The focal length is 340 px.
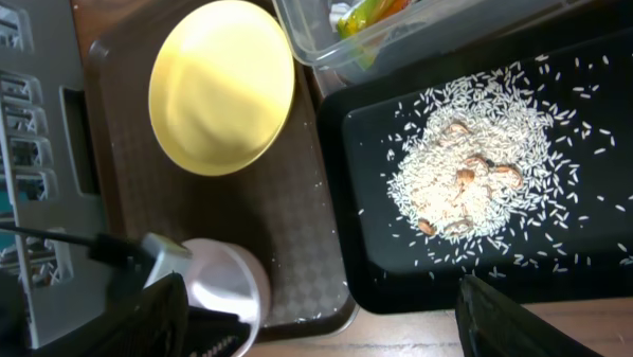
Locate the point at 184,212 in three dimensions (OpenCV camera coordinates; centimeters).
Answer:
(-15.1, 3.9, 39.5)

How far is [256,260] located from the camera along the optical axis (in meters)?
0.36

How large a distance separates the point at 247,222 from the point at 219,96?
141 millimetres

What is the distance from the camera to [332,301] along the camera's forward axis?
12.80 inches

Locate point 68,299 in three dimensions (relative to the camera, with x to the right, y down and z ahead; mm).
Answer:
(-272, 132, 374)

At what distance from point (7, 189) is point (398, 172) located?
0.41m

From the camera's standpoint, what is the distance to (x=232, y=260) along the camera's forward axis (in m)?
0.35

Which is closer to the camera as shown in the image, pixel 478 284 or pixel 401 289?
pixel 478 284

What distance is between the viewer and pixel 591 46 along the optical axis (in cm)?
25.3

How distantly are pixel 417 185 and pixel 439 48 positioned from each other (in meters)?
0.11

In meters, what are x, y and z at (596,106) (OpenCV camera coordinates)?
(0.207, -0.053, 0.251)

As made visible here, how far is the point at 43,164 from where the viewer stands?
398 mm

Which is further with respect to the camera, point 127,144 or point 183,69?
point 127,144

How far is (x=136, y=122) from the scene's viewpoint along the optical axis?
0.43 m

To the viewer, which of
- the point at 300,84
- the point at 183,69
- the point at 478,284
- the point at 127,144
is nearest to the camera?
the point at 478,284

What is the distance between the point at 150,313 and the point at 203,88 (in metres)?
0.34

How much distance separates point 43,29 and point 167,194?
284 mm

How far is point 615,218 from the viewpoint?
0.804 ft

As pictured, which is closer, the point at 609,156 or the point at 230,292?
the point at 609,156

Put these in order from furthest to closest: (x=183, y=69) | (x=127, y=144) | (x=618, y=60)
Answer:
(x=127, y=144) > (x=183, y=69) > (x=618, y=60)

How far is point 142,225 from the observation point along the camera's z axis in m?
0.42

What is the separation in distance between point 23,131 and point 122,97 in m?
0.11

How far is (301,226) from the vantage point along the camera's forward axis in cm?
33.9
